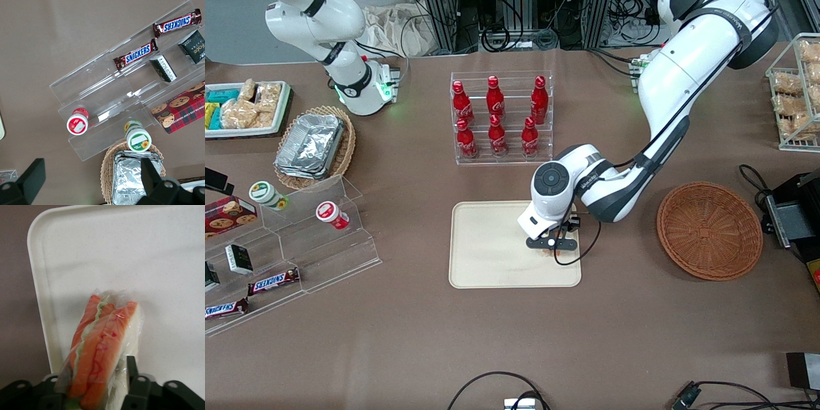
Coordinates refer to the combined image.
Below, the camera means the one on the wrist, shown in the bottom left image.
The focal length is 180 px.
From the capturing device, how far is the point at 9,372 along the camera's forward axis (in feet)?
0.795

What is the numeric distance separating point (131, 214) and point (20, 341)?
19.9 cm

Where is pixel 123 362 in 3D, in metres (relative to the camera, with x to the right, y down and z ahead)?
(0.019, 0.049, 0.154)

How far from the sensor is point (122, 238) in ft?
0.613

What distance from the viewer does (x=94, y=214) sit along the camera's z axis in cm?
18.7

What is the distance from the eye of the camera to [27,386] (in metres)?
0.118

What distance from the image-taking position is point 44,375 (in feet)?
0.772

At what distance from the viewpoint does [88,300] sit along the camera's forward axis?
20.5 centimetres

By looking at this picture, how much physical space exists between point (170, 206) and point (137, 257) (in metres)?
0.059

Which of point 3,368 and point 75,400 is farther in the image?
point 3,368

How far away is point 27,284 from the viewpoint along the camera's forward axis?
0.216m

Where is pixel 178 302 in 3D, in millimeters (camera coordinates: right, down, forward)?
(84, -6, 190)

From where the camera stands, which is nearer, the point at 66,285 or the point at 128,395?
the point at 128,395

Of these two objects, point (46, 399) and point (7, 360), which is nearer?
point (46, 399)

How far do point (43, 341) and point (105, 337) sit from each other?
115mm

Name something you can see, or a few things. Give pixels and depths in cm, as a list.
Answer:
- sandwich [102, 346]: 13.3 cm
- tray floor [197, 265]: 18.0 cm

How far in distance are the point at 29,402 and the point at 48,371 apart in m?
0.133

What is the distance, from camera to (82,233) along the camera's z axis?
0.192 m
